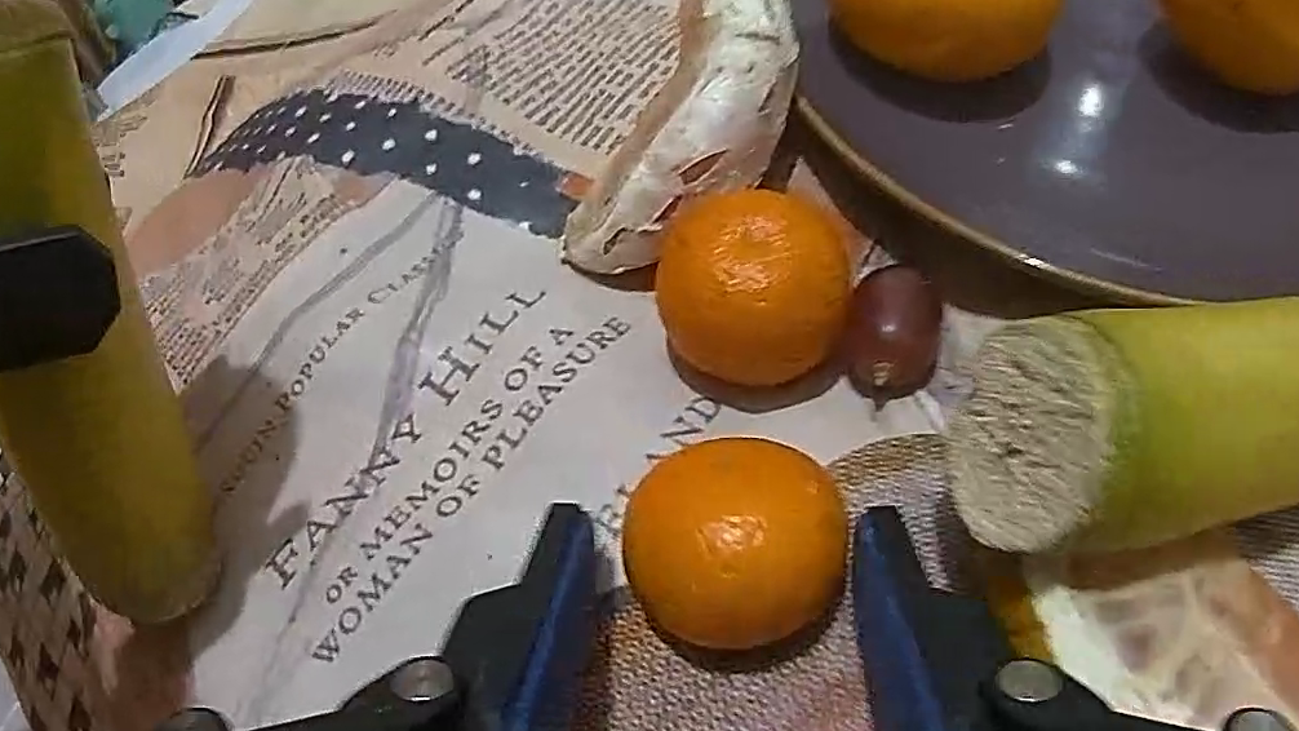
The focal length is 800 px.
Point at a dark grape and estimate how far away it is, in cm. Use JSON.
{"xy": [892, 315], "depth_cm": 14.6}
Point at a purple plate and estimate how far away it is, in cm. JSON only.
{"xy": [1232, 205], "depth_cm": 16.6}
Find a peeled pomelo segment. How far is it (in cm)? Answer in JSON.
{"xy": [696, 134], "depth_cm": 15.6}
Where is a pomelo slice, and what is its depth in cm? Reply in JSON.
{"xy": [1297, 683], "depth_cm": 8.9}
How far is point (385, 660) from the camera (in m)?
0.119
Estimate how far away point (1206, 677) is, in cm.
9.1
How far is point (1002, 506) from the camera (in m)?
0.101
